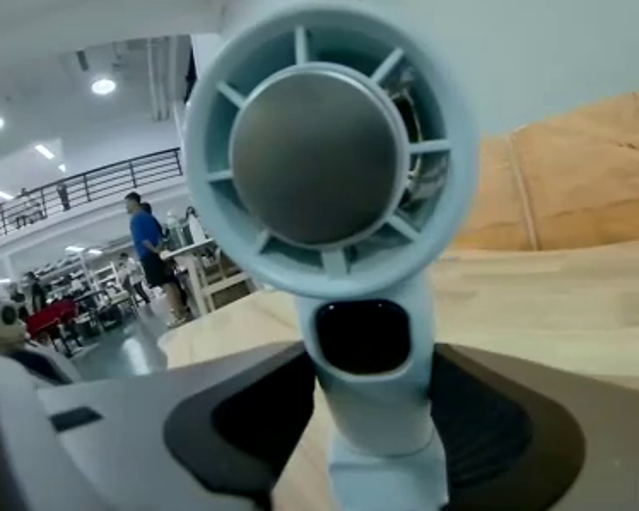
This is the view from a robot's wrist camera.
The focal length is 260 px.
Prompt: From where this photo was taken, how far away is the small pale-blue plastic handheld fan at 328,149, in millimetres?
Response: 56 millimetres

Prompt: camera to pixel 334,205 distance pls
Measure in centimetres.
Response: 6.0 centimetres

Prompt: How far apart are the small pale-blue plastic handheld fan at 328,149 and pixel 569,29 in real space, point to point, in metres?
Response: 0.850 metres

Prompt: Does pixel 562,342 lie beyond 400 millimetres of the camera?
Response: no

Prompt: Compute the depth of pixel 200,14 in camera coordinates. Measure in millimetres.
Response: 1554 millimetres

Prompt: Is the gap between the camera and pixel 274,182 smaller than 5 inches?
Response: yes

